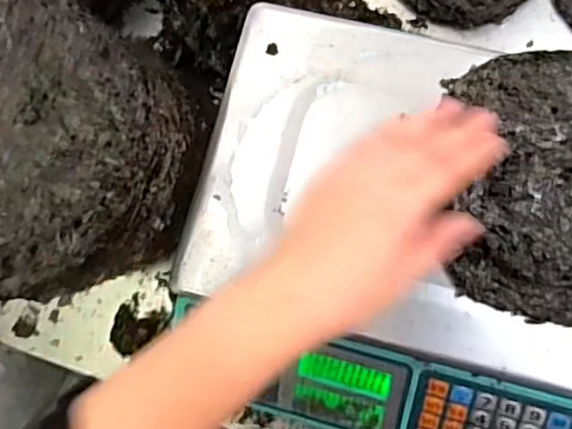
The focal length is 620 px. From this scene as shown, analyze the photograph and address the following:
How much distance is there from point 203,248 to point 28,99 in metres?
0.159

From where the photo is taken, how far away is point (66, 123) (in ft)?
1.463

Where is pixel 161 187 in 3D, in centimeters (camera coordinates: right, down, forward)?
(-8.6, -2.3, 47.1)

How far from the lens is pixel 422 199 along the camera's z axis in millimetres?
331

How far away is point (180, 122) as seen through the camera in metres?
0.499

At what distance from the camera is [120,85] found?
0.434m

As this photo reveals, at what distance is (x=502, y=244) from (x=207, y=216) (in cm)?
21.8

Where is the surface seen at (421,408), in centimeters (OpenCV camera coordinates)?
(10.6, 14.4, 49.9)

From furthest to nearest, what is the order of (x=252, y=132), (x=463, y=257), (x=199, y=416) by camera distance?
(x=252, y=132)
(x=463, y=257)
(x=199, y=416)

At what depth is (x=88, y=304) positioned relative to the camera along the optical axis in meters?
0.679

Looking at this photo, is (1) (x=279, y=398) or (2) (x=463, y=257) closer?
(2) (x=463, y=257)

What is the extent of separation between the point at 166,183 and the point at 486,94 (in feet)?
0.794

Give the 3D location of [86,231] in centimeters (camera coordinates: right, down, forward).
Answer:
(-12.9, 0.7, 44.9)

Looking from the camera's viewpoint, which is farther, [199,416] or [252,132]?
[252,132]

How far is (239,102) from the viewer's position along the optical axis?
0.488 m

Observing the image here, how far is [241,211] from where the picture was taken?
0.487 metres

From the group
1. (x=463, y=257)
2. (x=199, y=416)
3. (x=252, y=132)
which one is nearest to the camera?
(x=199, y=416)

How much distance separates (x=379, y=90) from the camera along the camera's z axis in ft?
1.538

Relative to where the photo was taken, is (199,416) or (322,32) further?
(322,32)

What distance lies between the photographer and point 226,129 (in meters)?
0.491

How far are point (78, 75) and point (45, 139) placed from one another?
0.156 ft

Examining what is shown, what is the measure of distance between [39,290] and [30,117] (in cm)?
11.5

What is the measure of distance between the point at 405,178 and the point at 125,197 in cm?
20.2
